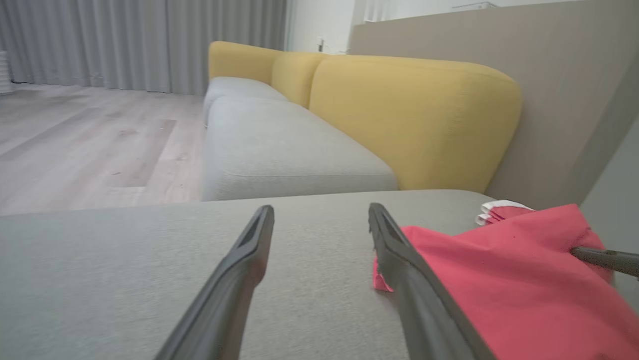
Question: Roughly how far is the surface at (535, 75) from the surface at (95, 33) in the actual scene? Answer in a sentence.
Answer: The Euclidean distance from the surface at (535, 75) to the surface at (95, 33) measures 397.2 cm.

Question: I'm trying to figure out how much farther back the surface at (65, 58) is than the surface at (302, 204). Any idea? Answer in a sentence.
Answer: Along the optical axis, the surface at (65, 58) is offset behind the surface at (302, 204) by 224.4 cm.

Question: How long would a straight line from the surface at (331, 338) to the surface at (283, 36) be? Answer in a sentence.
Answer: The vector from the surface at (331, 338) to the surface at (283, 36) has a length of 385.1 cm.

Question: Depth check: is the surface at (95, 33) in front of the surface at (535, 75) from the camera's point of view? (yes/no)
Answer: No

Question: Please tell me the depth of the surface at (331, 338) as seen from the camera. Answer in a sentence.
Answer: Along the camera's viewing axis, the surface at (331, 338) is 20.8 cm out.

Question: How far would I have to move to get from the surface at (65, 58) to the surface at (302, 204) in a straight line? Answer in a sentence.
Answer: The distance from the surface at (65, 58) to the surface at (302, 204) is 390.8 cm.

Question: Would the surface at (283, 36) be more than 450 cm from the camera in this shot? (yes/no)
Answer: No

